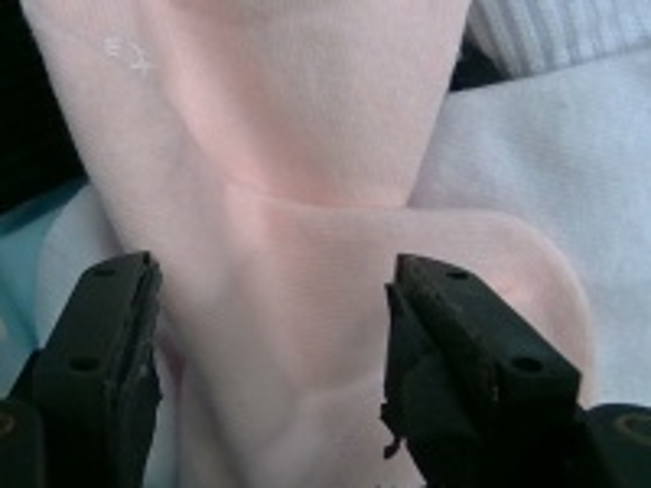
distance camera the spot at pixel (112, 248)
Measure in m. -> 0.118 m
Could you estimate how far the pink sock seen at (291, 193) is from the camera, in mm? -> 119 mm
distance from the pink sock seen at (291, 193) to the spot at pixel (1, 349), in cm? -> 5.5 cm
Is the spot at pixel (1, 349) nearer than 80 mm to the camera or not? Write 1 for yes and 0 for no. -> 0
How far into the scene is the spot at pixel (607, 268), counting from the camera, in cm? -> 12.7 cm
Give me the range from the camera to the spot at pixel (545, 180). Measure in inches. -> 4.9 in
